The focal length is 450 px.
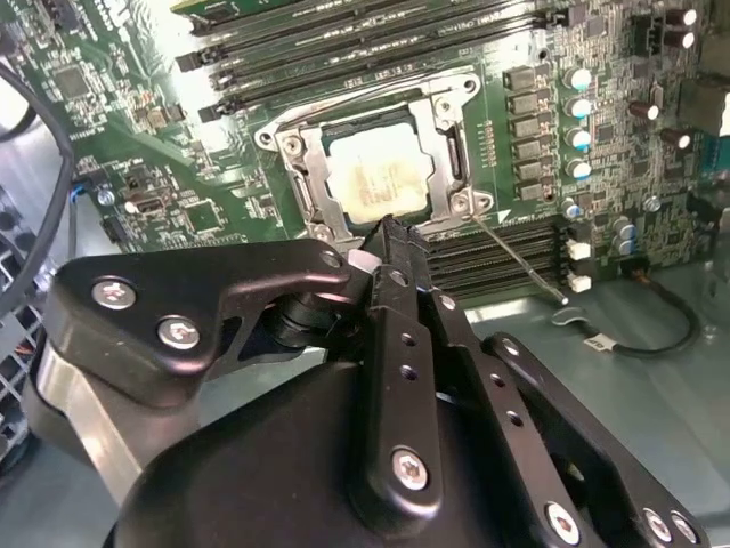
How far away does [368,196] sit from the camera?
0.214 meters

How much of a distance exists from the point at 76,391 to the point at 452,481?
6.0 cm

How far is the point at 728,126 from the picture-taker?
0.575 ft

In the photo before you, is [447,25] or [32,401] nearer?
[32,401]

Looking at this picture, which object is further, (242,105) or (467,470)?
(242,105)

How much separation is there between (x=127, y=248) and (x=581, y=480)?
0.231 m

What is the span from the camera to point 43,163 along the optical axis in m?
0.228

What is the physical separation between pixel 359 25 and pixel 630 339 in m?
0.185

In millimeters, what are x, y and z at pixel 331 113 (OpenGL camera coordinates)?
(-14, 70, -200)

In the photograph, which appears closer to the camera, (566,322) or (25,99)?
(25,99)

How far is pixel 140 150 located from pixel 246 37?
7.5cm

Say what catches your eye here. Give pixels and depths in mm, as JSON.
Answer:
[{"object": "cpu cover", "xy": [310, 184], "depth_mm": 213}, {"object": "thin locking lever", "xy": [513, 257], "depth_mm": 237}, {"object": "green motherboard", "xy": [171, 137], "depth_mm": 208}]

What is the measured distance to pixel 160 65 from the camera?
0.192m

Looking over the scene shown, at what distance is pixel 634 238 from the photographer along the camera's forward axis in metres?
0.232

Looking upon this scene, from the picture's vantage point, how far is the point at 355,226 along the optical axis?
0.225 meters

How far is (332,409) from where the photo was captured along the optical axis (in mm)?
75

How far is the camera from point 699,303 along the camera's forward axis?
212 millimetres

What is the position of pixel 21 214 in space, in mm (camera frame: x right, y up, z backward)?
(-186, 31, -243)
